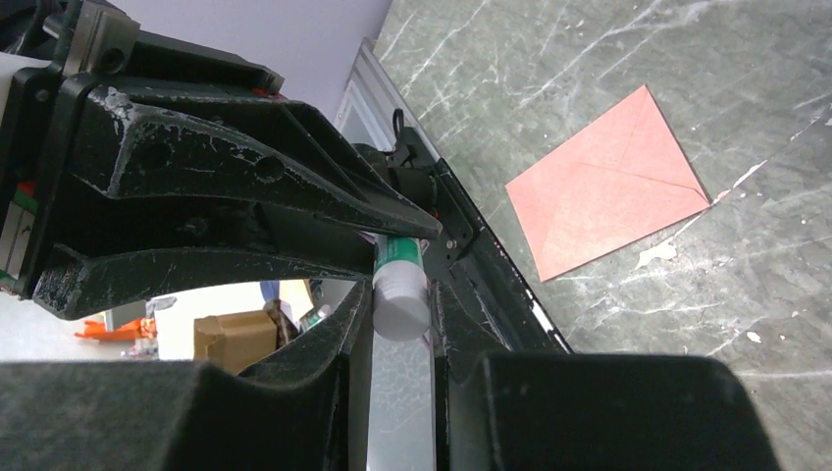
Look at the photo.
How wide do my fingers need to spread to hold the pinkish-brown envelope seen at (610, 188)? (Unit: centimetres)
10.7 centimeters
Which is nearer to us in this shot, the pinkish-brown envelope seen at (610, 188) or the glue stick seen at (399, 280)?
the glue stick
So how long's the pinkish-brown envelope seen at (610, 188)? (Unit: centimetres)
16.1 centimeters
